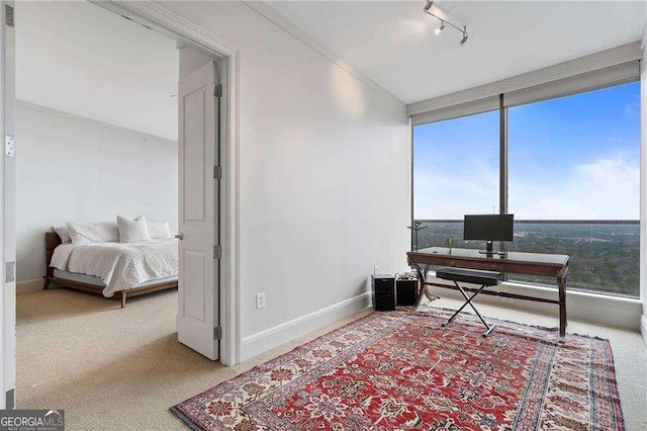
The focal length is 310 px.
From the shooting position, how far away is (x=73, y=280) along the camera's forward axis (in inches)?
171

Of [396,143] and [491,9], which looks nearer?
[491,9]

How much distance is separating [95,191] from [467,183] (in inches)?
240

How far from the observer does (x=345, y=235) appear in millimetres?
3389

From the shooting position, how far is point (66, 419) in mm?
1640

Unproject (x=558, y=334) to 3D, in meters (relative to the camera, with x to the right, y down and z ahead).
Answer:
(2.13, 1.08, 2.81)

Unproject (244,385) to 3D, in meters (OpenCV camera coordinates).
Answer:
(-0.50, 1.07, 1.95)

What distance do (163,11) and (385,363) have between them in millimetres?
2739

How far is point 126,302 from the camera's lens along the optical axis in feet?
13.0

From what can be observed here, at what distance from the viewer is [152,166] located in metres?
6.27

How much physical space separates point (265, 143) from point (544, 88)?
3.33m

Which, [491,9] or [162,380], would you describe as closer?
[162,380]

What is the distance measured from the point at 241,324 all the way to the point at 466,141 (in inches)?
154

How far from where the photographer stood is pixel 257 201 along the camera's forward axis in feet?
8.10

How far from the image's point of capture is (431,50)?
10.4ft

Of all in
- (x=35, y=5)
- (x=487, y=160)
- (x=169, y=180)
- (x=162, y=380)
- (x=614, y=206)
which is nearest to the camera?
(x=162, y=380)

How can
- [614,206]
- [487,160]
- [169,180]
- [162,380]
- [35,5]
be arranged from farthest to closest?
1. [169,180]
2. [487,160]
3. [614,206]
4. [35,5]
5. [162,380]

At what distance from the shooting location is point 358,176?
142 inches

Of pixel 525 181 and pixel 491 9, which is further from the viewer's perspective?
pixel 525 181

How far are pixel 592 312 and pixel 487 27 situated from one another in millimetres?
3050

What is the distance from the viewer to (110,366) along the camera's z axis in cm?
223

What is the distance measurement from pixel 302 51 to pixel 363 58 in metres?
0.79

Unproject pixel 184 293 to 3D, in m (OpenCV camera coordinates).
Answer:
(-1.17, 0.66, 2.61)
